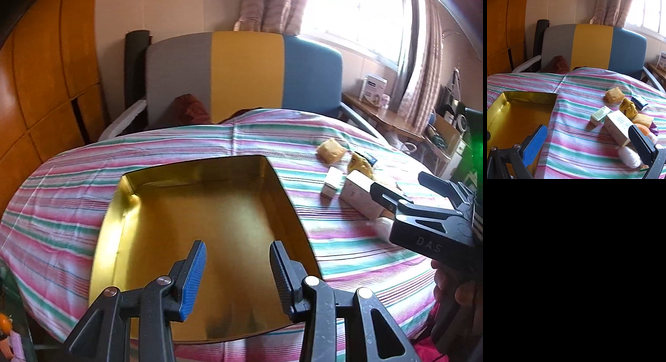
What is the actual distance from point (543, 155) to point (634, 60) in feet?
3.268

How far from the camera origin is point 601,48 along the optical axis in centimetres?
84.6

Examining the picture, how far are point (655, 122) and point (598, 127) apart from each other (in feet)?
0.794

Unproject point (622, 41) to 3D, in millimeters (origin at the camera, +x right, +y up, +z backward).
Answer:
(421, 477, -772)

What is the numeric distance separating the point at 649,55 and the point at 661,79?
1.504 ft

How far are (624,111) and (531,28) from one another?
61.14 inches

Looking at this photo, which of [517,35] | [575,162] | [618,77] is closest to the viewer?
[575,162]

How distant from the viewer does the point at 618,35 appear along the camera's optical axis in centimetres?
76.6

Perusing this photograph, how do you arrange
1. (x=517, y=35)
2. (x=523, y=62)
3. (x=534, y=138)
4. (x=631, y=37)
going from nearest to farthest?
(x=534, y=138) → (x=631, y=37) → (x=517, y=35) → (x=523, y=62)

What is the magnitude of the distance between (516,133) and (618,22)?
3.917 feet

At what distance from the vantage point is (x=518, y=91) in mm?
335

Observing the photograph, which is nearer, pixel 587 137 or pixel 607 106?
pixel 587 137

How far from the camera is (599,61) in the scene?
2.927 feet

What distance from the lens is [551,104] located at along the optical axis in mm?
338

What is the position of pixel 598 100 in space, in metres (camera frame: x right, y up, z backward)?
(0.087, -0.045, -0.377)

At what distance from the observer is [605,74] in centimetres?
47.9

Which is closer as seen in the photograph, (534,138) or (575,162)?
(534,138)

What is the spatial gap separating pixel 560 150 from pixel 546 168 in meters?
0.064

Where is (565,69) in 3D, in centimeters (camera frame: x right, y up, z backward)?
(-10.8, 19.2, -90.2)

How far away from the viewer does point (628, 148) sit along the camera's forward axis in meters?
0.179

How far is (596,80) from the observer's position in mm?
457

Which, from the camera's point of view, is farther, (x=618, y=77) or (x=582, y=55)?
(x=582, y=55)

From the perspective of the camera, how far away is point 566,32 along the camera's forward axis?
0.882 meters
